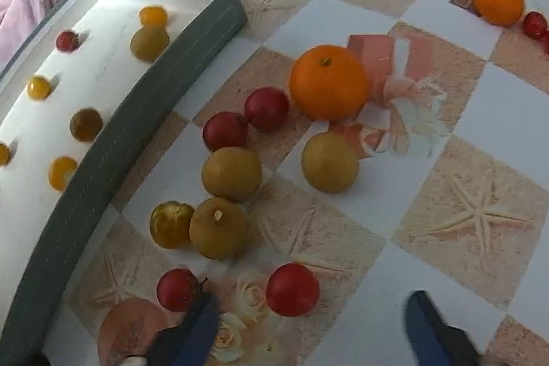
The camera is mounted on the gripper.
Nudging the tray at [27, 222] so it sits further from the image's vertical centre line means moving it which way, right or left?
left

Numbering the items starting from the image's left edge, which gets number 1, the round brownish-yellow fruit at [217, 225] or the large orange at [329, 85]?
the round brownish-yellow fruit

Going straight to the round brownish-yellow fruit at [217, 225] from the large orange at [329, 85], does the wrist move toward the image's right or left side?
left

To push the tray at [27, 222] off the farther of the photo's left and right edges, which side of it do I poke, left or right?
left

